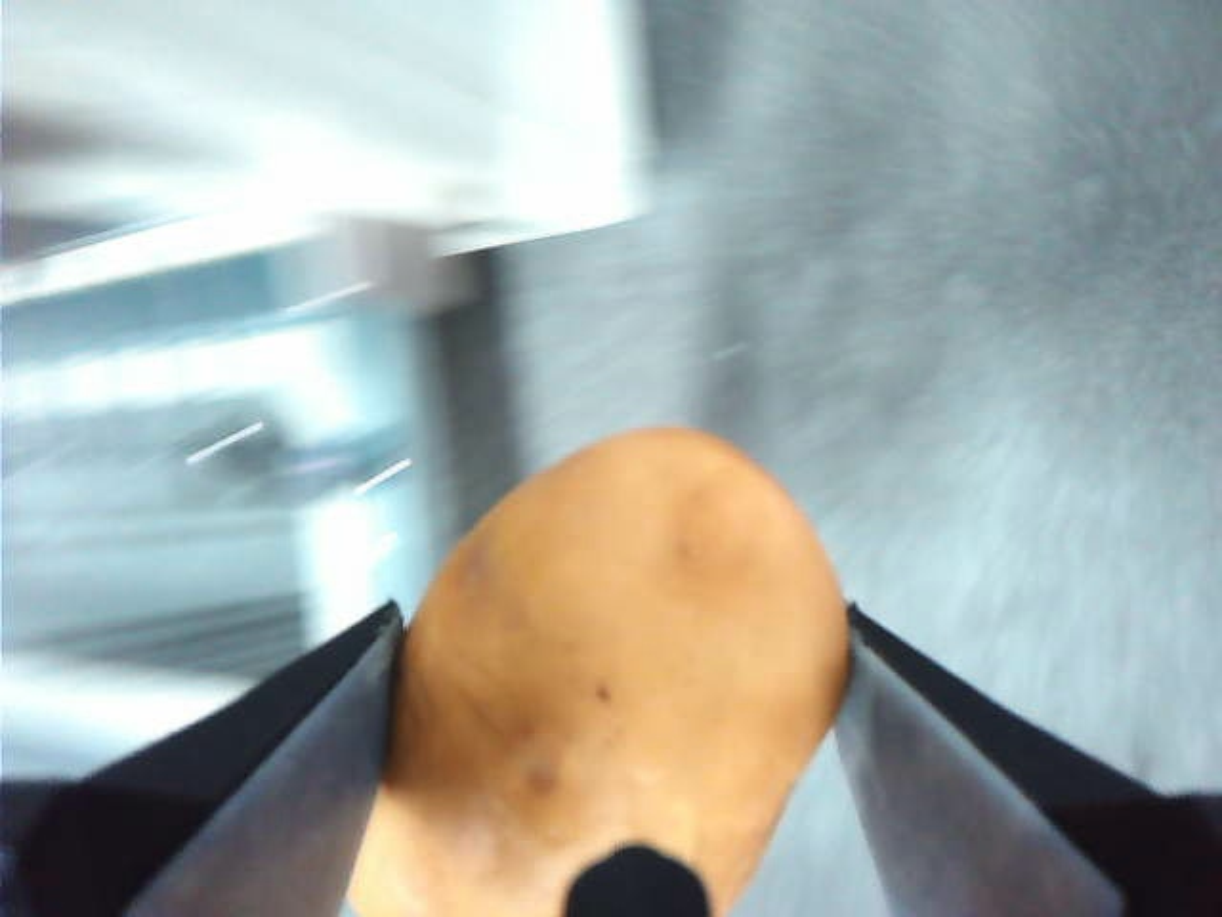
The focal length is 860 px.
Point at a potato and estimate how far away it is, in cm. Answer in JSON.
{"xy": [625, 650], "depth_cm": 9.4}
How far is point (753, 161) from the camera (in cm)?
20.3
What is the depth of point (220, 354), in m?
0.286
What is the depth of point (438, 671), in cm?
10.2
